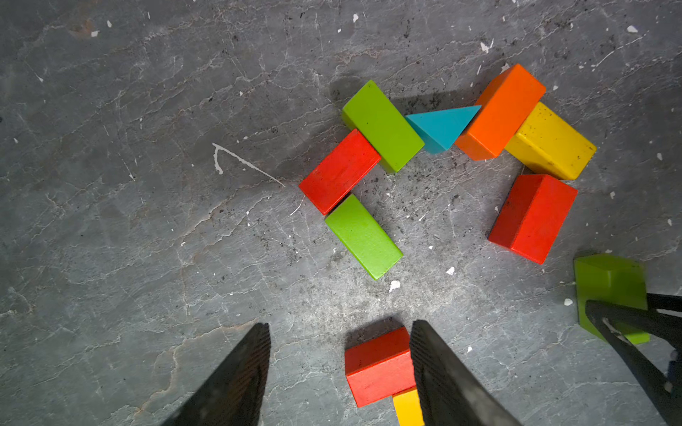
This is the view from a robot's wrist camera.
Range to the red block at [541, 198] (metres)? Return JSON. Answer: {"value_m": 0.180}
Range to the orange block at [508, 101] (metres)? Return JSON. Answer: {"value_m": 0.174}
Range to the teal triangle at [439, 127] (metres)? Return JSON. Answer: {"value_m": 0.175}
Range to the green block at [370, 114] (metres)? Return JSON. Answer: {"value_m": 0.173}
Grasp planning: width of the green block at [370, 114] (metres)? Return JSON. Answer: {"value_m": 0.030}
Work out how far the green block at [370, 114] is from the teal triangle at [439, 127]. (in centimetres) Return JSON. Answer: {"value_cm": 5.1}
